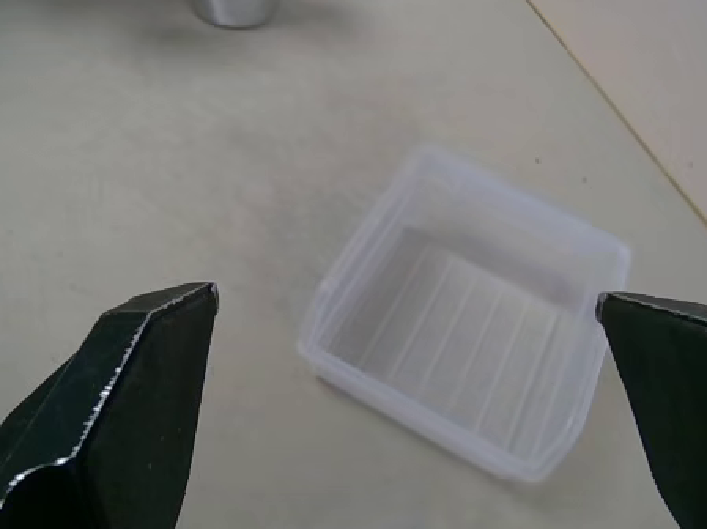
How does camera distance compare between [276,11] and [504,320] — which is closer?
[504,320]

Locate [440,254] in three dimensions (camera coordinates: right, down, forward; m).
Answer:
(0.041, -0.005, 0.293)

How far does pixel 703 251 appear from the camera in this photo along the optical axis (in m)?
0.33

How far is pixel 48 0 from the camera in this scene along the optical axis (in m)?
0.34

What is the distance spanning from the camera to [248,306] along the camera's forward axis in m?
0.26

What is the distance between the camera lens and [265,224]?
11.11 inches

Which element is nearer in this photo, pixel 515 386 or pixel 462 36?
pixel 515 386

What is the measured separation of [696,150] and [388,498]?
293 mm

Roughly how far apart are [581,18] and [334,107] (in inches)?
8.81

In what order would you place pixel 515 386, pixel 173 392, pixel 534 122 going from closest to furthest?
pixel 173 392, pixel 515 386, pixel 534 122

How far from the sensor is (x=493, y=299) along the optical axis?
28.6cm

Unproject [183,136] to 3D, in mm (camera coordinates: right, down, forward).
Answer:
(-83, -63, 303)

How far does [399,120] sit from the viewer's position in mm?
338

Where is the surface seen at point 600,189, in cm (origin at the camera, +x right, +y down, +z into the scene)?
(13.5, -4.1, 33.7)

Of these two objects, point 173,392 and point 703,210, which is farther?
point 703,210

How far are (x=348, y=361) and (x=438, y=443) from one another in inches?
1.85

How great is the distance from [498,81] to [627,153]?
0.09 metres

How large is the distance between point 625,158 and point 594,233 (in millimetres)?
70

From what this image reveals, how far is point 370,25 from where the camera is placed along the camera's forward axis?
383 millimetres

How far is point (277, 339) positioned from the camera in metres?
0.25

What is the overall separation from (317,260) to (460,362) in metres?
0.08

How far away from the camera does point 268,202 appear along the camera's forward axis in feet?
0.95

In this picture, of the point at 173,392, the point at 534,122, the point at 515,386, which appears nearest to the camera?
the point at 173,392
